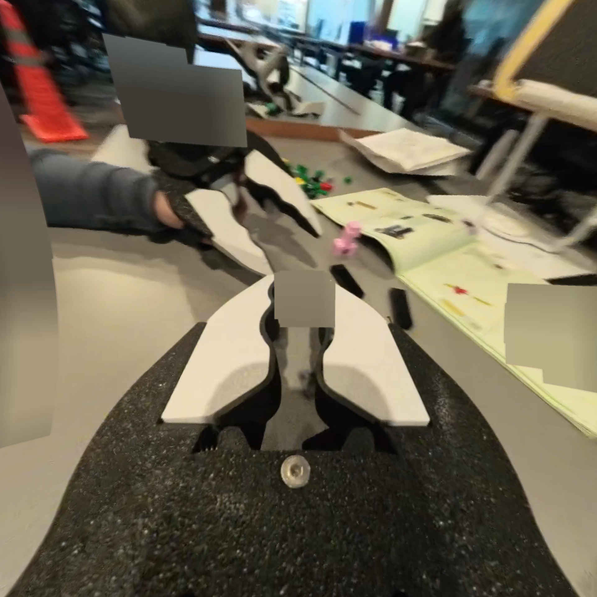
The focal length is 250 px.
The estimated depth of the spot at column 522, row 150 from the camera is 39.1 centimeters.
The real-world distance between the spot at column 522, row 150 and the spot at column 420, row 392 is approximately 51.8 centimeters.
The spot at column 47, row 57 is at a depth of 257.5 centimeters.
The camera sees the spot at column 402, row 317 at a depth of 24.0 centimeters.
The spot at column 403, row 447 and the spot at column 402, row 317 sit about 19.8 centimeters from each other.
The actual distance between the spot at column 417, row 384 and the spot at column 47, row 57 is close to 439.9 centimeters.
The spot at column 420, row 392 has a depth from the camera of 6.9 centimeters.
The spot at column 417, row 384 sits 7.1 centimeters from the camera.
